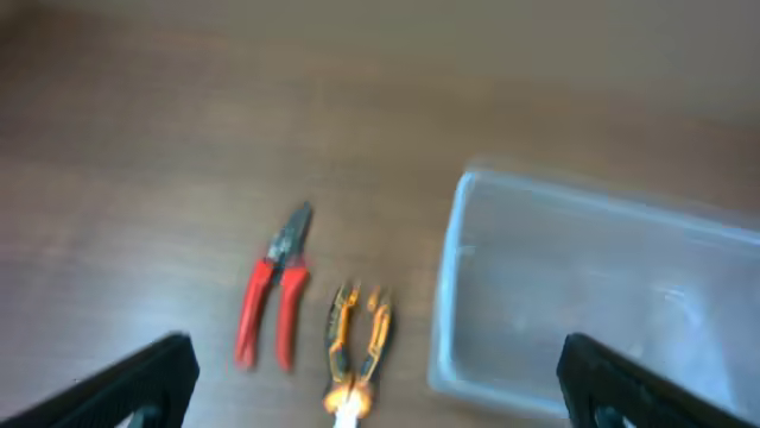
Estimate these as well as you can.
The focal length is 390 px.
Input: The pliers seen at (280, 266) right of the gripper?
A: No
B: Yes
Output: A
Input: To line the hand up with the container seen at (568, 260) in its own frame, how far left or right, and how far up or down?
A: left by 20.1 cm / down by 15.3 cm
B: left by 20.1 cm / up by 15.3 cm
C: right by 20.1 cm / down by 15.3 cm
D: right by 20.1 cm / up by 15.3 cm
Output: C
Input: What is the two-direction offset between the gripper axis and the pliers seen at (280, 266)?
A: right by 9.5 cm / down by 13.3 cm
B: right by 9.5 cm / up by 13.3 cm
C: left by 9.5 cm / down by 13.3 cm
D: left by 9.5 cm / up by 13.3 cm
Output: C
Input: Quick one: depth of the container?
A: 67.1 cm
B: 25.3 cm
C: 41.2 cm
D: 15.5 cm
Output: C
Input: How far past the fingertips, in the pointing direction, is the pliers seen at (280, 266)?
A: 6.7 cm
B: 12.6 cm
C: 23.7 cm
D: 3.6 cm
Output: C
